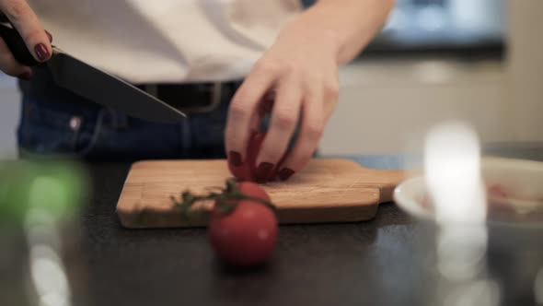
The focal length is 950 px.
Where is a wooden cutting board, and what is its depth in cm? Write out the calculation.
Position in the image: (288, 197)
Opposite edges: (122, 192), (404, 178)
Apparent size = √((404 − 122)² + (192 − 178)²) = 282 px
Real size ≈ 26.0 cm
Distance = focal length × real size ÷ apparent size = 950 × 26.0 ÷ 282 = 87.6 cm
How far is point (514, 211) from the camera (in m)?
0.726
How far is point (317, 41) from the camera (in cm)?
92.5
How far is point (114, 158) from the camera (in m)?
1.089
